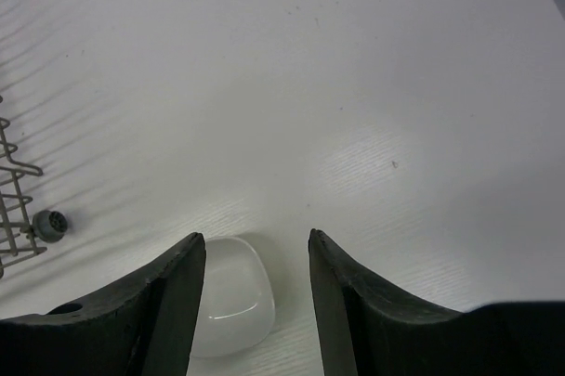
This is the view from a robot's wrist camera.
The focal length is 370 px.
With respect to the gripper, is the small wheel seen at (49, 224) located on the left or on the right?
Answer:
Left.
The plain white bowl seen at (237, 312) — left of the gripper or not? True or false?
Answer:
True.
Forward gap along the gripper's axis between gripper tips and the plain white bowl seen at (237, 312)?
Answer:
6.5cm.
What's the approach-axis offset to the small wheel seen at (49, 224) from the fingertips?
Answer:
13.2cm.
